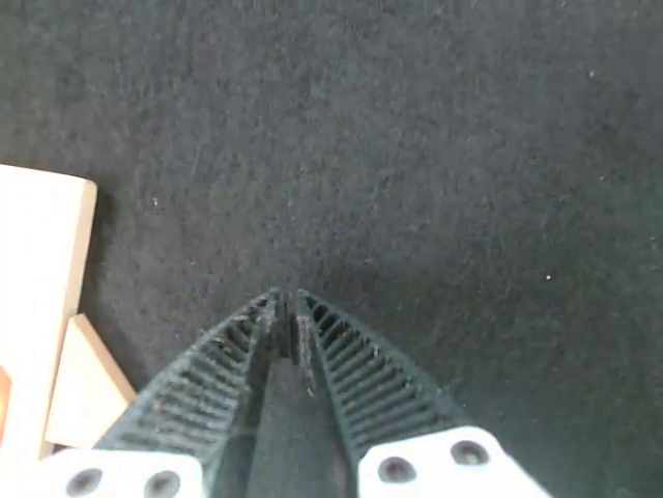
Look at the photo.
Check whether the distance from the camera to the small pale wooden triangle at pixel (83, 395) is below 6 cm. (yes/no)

No

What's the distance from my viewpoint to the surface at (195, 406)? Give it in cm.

Roughly 8.8 cm

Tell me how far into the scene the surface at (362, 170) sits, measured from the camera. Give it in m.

Roughly 0.141 m

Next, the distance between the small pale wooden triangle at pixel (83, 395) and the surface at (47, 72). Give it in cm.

Roughly 9.5 cm

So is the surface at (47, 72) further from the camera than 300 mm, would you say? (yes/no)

No

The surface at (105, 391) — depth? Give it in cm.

Roughly 13.2 cm

